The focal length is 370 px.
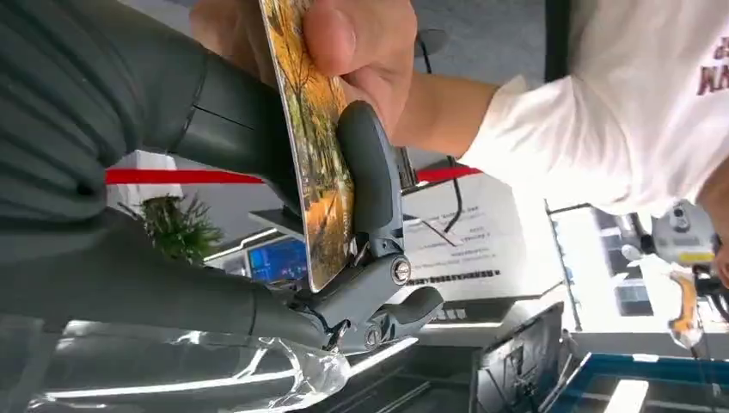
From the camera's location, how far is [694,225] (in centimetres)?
133.1

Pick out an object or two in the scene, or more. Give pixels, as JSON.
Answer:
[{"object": "card", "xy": [315, 164]}]

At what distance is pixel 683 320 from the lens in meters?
1.380

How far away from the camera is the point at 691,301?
1379 mm

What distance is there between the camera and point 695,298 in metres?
1.376

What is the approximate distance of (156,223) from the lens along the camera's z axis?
2546mm

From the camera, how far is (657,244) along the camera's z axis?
4.817 ft

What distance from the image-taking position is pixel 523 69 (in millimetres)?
2973
